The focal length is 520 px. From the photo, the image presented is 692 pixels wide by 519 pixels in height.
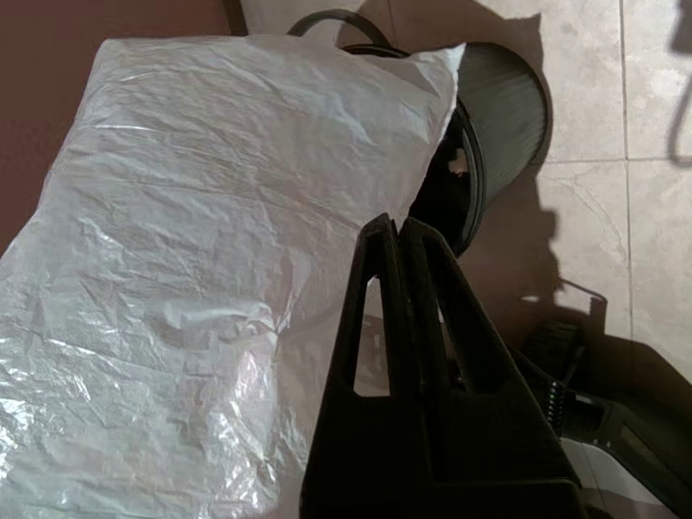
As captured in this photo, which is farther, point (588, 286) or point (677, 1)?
point (588, 286)

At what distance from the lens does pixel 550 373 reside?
0.68 meters

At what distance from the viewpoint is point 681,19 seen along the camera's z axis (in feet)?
1.80

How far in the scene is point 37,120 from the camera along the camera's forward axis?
686 mm

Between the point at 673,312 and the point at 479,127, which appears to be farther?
the point at 673,312

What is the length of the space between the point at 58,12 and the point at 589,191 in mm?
757

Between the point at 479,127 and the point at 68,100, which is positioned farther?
the point at 68,100

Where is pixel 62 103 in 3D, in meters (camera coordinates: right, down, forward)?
(-0.386, -0.213, 0.711)

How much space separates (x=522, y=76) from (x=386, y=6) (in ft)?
0.84

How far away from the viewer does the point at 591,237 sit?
711 millimetres

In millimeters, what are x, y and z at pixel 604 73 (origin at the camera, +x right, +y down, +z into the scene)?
(315, -228, 616)

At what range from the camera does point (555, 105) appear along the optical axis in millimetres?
669

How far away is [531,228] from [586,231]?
0.260 feet

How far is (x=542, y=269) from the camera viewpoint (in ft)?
2.56

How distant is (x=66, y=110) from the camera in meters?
0.71

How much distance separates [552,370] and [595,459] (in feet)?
0.48

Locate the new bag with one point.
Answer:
(184,269)

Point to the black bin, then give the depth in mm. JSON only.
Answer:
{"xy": [504, 101], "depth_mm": 558}

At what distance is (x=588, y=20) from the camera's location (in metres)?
0.60
